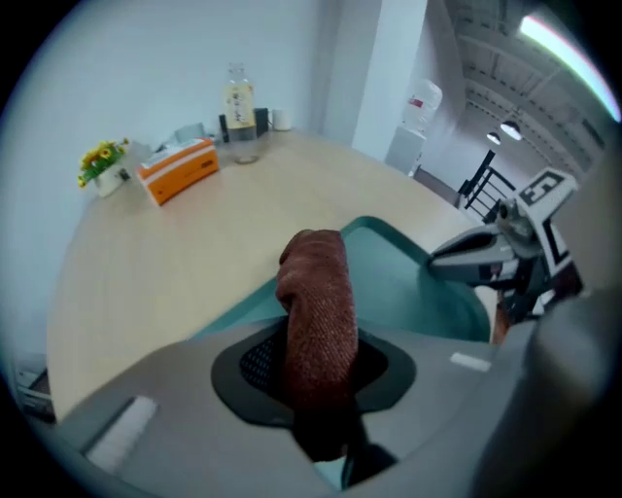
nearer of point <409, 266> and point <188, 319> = point <188, 319>
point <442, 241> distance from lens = 0.20 meters
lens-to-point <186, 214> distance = 0.19 meters
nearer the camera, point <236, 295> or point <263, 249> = point <236, 295>
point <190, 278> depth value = 0.13 meters
